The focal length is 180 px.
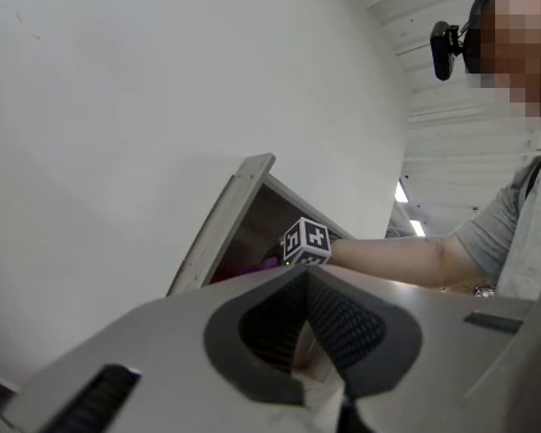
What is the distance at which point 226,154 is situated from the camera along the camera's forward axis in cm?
40.0

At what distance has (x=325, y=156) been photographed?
58.3 cm

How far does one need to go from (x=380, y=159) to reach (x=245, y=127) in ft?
2.587

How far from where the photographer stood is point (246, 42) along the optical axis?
1.146 feet

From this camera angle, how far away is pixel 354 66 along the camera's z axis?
0.612 metres

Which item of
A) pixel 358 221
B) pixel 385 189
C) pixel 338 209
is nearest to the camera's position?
pixel 338 209

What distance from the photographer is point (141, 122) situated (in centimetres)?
29.0

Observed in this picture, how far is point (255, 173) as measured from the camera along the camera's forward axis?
0.332m

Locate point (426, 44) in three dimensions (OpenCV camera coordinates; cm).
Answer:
(117.0, -123.9, 67.4)

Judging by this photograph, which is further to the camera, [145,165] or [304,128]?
[304,128]

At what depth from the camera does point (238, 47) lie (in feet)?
1.126

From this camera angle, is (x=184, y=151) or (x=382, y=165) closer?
(x=184, y=151)

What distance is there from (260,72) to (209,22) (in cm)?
19.1

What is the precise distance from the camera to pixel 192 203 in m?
0.383

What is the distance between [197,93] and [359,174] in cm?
69.0

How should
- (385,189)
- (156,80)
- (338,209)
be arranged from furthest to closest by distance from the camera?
1. (385,189)
2. (338,209)
3. (156,80)

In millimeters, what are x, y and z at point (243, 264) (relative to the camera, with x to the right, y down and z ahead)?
(-69, 123, 466)

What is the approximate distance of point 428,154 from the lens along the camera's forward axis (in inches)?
69.55

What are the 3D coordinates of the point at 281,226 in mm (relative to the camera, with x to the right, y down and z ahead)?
(31, 27, 498)

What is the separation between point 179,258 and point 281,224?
26.4 centimetres

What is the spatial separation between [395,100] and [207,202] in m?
1.349

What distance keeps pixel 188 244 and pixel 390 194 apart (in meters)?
1.094
